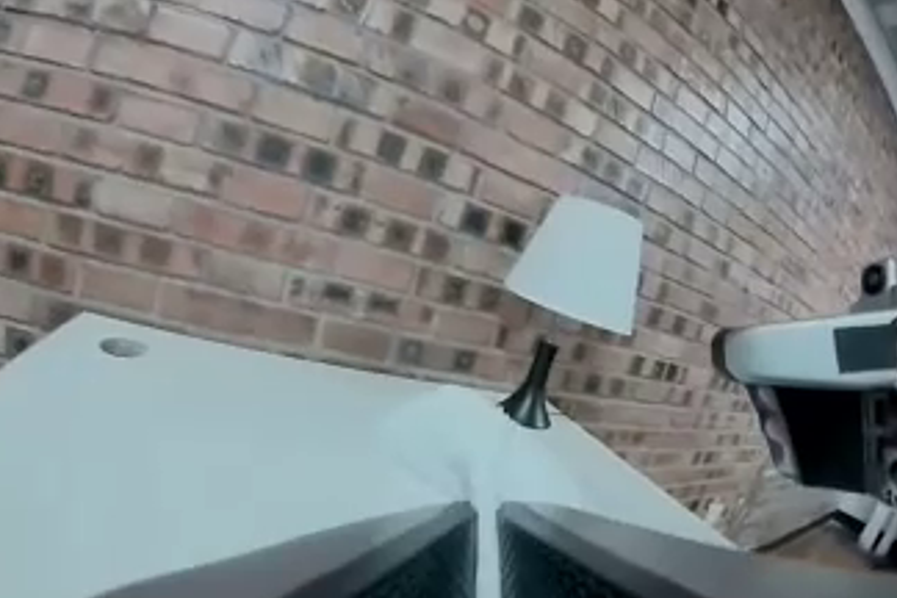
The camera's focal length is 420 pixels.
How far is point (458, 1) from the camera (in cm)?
59.1
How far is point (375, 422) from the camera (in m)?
0.502
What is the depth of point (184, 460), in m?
0.301
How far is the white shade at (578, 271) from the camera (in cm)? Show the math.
True span ≈ 16.9 cm
Edges: (565, 316), (600, 205)
Span in the image = √((600 - 565)² + (316 - 205)²) = 116 px
Depth = focal length · true span / span in the image = 420 · 16.9 / 116 = 61.2 cm
